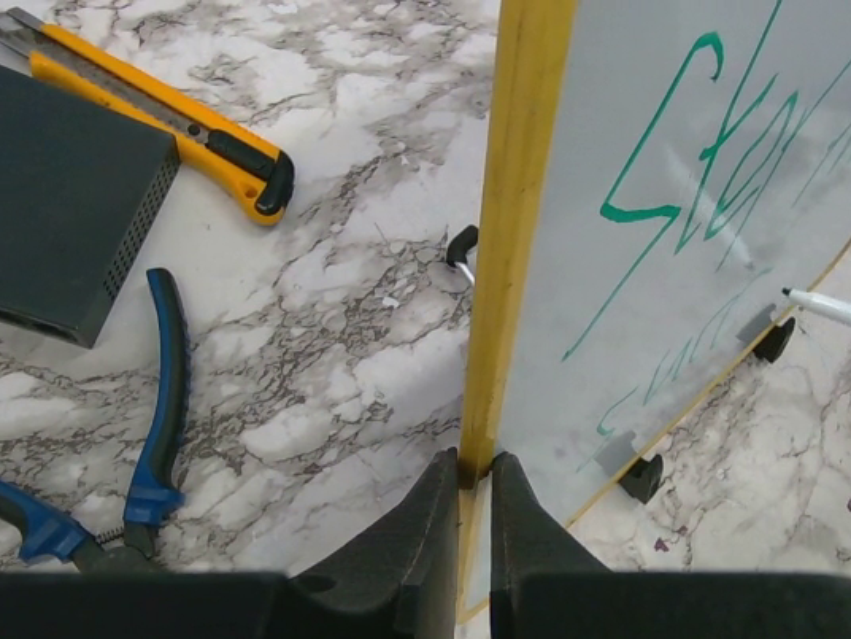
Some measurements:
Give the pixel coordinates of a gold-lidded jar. I can't spot any gold-lidded jar.
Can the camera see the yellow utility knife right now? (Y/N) Y.
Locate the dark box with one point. x=64, y=197
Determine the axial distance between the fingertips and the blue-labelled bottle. I can't tell, because I don't see any blue-labelled bottle.
